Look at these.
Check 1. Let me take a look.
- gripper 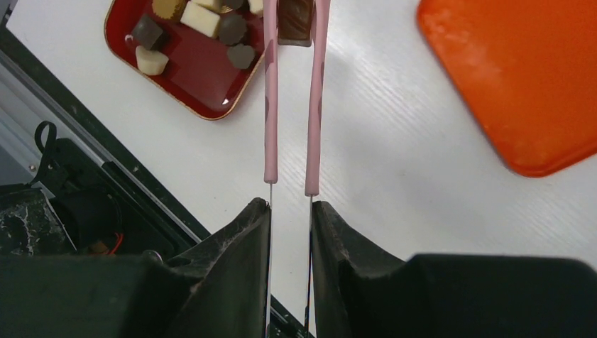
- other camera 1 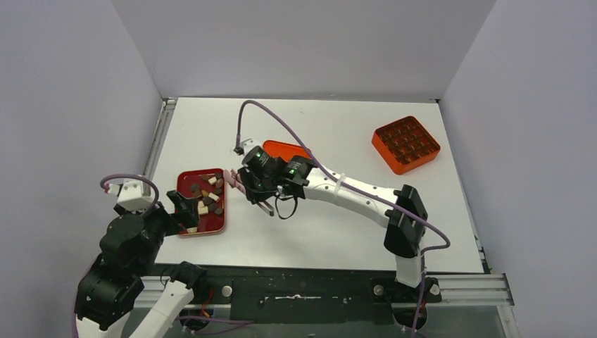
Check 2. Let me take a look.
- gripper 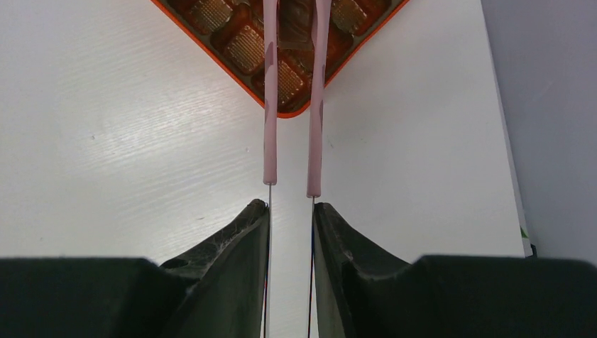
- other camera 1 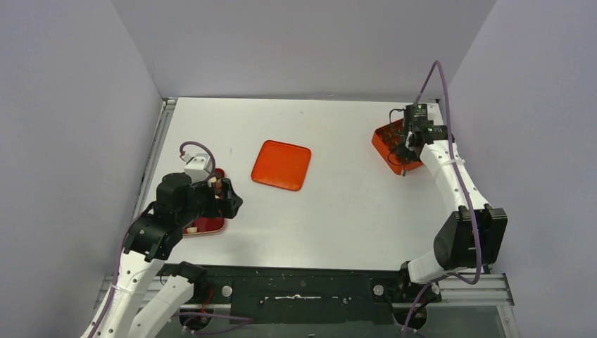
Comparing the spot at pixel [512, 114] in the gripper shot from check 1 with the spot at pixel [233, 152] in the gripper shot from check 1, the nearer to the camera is the spot at pixel [512, 114] in the gripper shot from check 1.
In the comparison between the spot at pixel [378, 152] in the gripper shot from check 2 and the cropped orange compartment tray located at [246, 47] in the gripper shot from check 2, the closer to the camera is the cropped orange compartment tray located at [246, 47] in the gripper shot from check 2.
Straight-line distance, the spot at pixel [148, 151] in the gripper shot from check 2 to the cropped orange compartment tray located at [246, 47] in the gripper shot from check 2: 141 mm.
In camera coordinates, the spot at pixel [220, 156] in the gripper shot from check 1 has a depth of 329 mm.
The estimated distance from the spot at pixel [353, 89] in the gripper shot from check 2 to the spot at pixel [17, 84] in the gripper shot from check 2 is 309 mm.
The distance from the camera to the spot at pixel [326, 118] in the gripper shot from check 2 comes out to 306 mm.
